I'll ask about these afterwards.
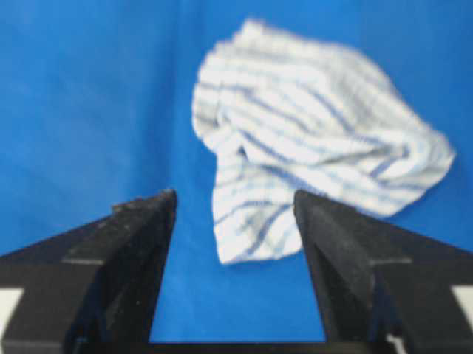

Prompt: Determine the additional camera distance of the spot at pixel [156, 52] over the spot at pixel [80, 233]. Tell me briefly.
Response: By about 0.253 m.

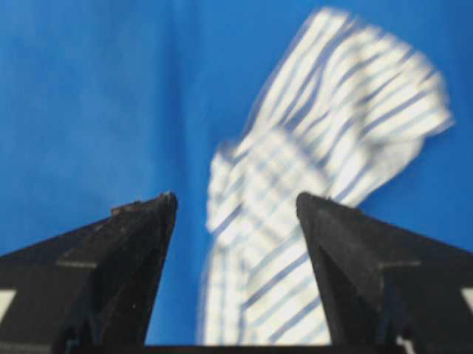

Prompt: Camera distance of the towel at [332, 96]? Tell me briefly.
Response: About 0.356 m from the camera.

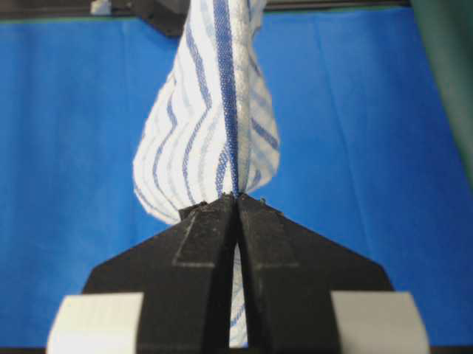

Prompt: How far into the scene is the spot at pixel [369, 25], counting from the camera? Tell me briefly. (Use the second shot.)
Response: 0.378 m.

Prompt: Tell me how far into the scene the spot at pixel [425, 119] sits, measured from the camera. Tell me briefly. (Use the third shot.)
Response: Roughly 0.527 m from the viewpoint.

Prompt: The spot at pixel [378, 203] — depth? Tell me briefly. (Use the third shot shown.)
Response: Around 0.482 m.

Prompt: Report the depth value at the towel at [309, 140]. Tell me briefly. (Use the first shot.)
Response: It's 0.305 m away.

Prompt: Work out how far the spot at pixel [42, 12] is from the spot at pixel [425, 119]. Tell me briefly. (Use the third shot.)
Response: About 0.437 m, straight-line.

